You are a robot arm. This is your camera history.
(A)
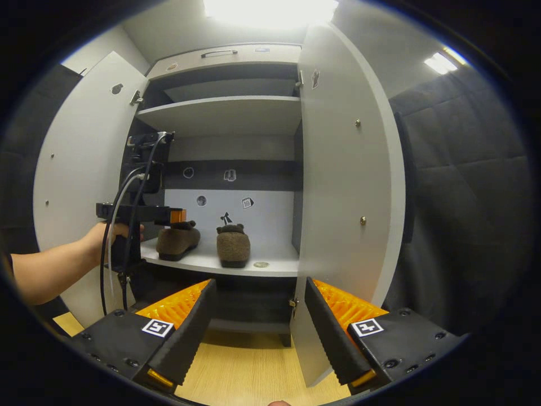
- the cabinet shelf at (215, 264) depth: 38.3 centimetres
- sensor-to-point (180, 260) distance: 38.8 centimetres
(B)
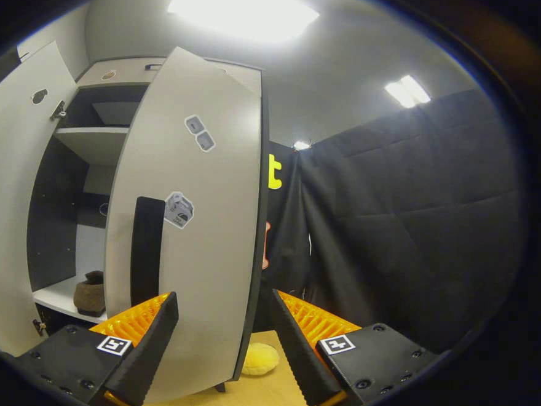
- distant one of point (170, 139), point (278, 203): point (278, 203)
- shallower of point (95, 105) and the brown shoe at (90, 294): the brown shoe at (90, 294)
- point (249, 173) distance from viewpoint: 37.2 centimetres
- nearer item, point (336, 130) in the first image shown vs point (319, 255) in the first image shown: point (336, 130) in the first image shown
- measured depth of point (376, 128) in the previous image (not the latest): 11.4 centimetres
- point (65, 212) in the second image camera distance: 33.4 centimetres
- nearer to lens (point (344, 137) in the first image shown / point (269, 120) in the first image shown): point (344, 137) in the first image shown
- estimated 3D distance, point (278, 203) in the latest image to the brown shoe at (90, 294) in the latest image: 114.7 centimetres
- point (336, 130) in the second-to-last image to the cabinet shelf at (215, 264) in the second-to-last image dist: 38.7 centimetres
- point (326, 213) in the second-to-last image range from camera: 23.4 centimetres
